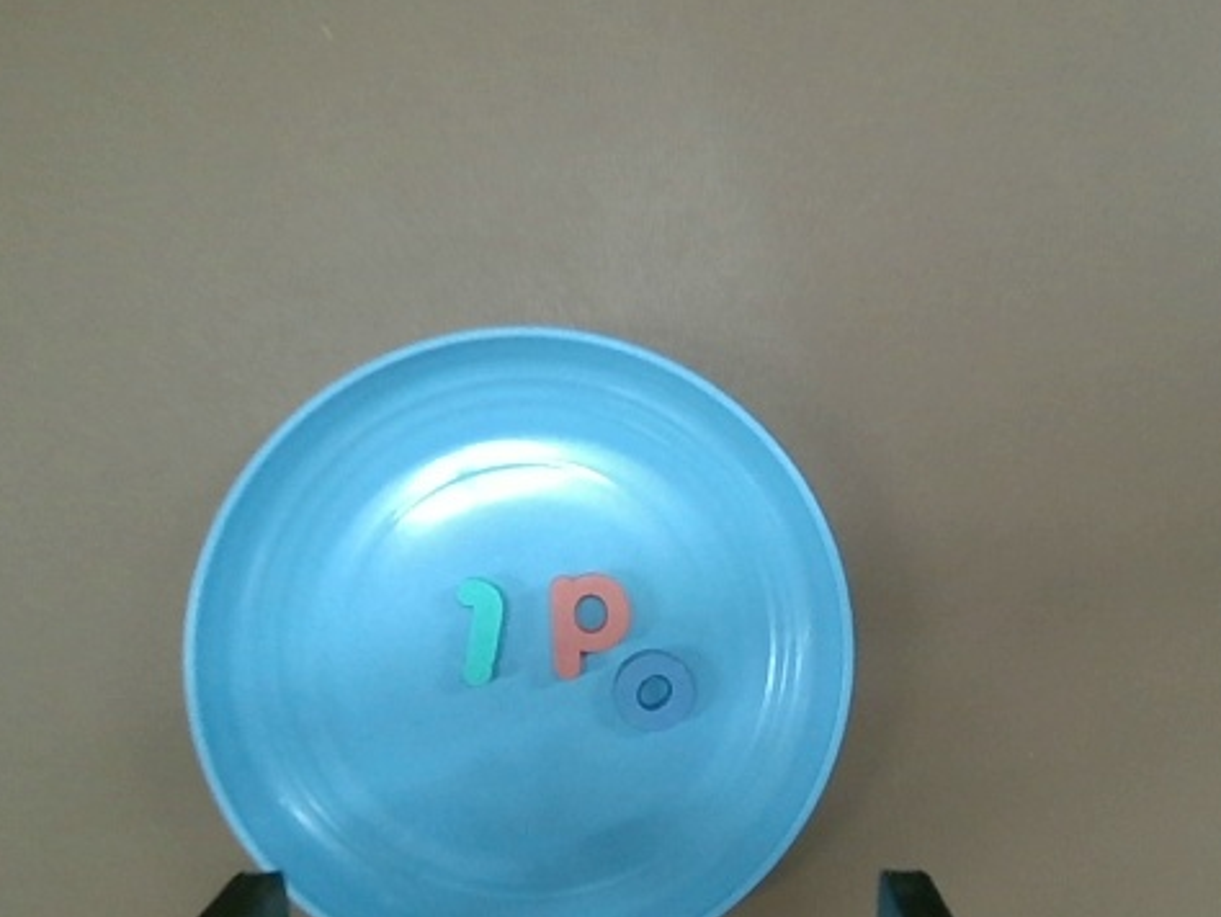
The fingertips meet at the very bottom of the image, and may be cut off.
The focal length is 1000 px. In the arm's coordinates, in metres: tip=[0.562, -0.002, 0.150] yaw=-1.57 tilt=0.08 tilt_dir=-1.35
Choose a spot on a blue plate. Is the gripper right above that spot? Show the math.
Blue plate: pixel (331, 789)
Spot straight below the gripper: (580, 679)
Offset right in the image ≈ -0.077 m
Offset up in the image ≈ -0.031 m
Image right, in the arm's axes = (cos(yaw), sin(yaw)) = (cos(-1.57), sin(-1.57)) = (0.001, -1.000)
Image up, in the arm's axes = (-sin(yaw), cos(yaw)) = (1.000, 0.001)
Move = offset right × image right + offset up × image up = -0.077 × (0.001, -1.000) + (-0.031) × (1.000, 0.001) = (-0.031, 0.077) m
Goal = tip + move = (0.562, -0.002) + (-0.031, 0.077) = (0.531, 0.075) m
Distance to move = √((-0.031)² + 0.077²) = 0.083 m
Lined up (within 0.02 m)? 0.083 ≥ 0.02, so no
